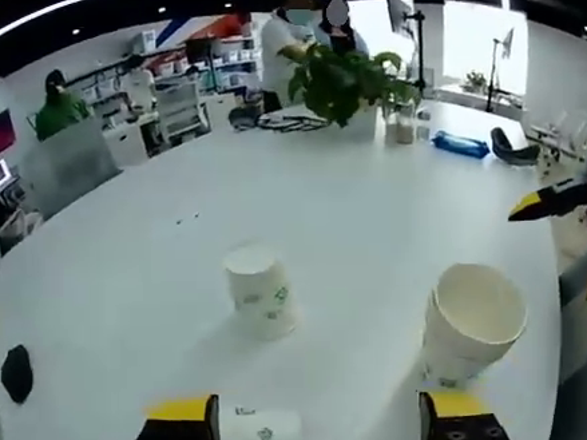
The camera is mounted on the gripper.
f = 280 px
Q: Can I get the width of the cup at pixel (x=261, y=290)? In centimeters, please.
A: 5.4 cm.
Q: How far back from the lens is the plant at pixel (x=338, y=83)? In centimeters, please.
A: 63.9 cm.
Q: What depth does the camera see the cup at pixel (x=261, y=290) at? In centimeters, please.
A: 24.6 cm.
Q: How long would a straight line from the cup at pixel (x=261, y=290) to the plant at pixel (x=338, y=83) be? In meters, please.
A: 0.642 m.
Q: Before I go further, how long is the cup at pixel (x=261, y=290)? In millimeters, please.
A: 99 mm.
